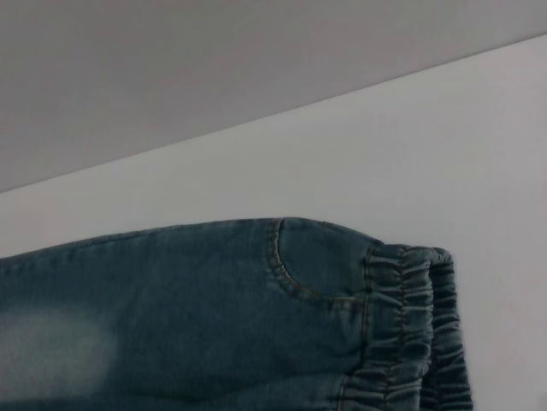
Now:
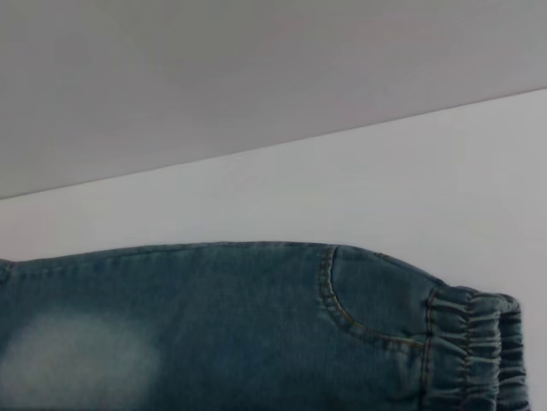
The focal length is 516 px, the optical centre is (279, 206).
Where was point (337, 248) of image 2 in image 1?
[283, 220]
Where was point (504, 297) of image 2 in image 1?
[435, 249]
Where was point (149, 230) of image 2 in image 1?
[104, 222]
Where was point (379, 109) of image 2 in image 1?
[320, 86]
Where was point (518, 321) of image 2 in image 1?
[451, 272]
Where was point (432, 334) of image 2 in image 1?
[370, 290]
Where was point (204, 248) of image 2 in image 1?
[157, 233]
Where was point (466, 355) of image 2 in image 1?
[401, 306]
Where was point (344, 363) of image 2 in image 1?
[292, 327]
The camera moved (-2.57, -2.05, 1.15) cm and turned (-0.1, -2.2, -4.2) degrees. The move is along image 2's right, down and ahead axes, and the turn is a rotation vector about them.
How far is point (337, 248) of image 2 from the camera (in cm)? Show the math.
Same point in image 1: (283, 220)
Lens distortion: small
With the camera's turn undone = (283, 220) rotated by (0.1, 2.2, 4.2) degrees = (302, 220)
Parallax in x = 302 - 337 = -35 px
Pixels from centre = 302 - 279 = 23 px
Depth = (focal length · move right - pixels from centre · move ahead) / parallax = (516 · (-2.57) - 23 · 1.15) / (-35) = (-1326.12 - 26.45) / (-35) = -1352.57 / (-35) = 38.6 cm
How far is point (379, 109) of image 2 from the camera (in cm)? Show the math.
Same point in image 1: (320, 86)
Lens distortion: small
With the camera's turn undone = (320, 86) rotated by (0.1, 2.2, 4.2) degrees = (349, 89)
Parallax in x = 349 - 379 = -30 px
Pixels from centre = 349 - 279 = 70 px
Depth = (focal length · move right - pixels from centre · move ahead) / parallax = (516 · (-2.57) - 70 · 1.15) / (-30) = (-1326.12 - 80.5) / (-30) = -1406.62 / (-30) = 46.9 cm
